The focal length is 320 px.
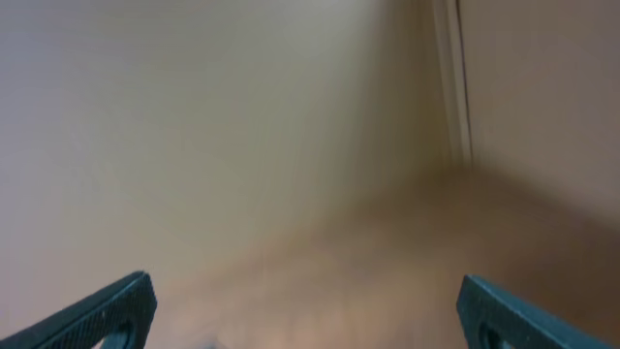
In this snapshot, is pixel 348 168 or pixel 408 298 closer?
pixel 408 298

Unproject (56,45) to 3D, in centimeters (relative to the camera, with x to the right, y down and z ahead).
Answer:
(-45.1, -23.1, 56.1)

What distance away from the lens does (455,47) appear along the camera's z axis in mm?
729

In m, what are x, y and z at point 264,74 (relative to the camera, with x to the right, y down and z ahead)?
(-0.090, -0.212, 0.671)

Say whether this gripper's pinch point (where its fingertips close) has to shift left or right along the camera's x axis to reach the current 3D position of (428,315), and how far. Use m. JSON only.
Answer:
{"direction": "right", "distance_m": 0.191}

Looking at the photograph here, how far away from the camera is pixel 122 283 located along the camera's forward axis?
82mm

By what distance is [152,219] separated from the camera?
2.382 feet

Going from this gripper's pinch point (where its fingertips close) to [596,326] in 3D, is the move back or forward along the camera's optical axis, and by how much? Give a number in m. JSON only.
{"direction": "forward", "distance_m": 0.308}

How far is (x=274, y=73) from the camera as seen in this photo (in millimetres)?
675

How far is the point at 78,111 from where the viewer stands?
1.995 ft

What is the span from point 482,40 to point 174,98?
25.77 inches

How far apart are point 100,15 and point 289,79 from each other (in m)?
0.37

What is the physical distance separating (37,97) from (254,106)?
15.89 inches

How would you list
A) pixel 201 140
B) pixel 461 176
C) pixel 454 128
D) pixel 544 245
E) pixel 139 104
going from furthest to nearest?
pixel 454 128 > pixel 461 176 > pixel 201 140 > pixel 139 104 > pixel 544 245

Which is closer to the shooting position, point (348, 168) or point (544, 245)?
point (544, 245)

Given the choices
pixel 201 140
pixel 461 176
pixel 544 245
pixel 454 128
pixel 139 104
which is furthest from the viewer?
pixel 454 128

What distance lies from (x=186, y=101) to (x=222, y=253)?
0.39m

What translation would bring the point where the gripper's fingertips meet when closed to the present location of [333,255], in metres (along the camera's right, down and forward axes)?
(0.058, 0.143, 0.587)

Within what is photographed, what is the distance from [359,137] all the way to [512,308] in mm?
727

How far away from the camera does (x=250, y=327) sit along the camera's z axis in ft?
1.94

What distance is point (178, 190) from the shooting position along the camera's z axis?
0.72 m

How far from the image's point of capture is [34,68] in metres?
0.56

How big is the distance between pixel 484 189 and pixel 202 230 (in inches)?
26.08

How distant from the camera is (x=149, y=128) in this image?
0.65 m

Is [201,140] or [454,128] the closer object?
[201,140]

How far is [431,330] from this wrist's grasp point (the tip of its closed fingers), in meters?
0.47

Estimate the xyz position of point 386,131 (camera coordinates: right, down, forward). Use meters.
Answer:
(0.200, -0.106, 0.797)
